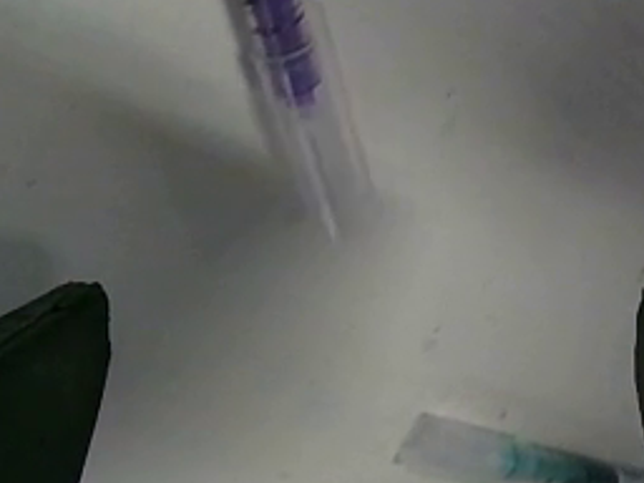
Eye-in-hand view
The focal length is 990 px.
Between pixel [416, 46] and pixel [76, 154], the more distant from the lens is pixel [416, 46].
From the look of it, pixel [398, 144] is 197 mm from the camera.
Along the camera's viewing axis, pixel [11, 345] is 119 mm out.
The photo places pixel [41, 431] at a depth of 128 mm.
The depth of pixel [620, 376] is 277 mm.
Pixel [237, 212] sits 184 mm from the camera.
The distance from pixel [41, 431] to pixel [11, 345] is 15 mm.
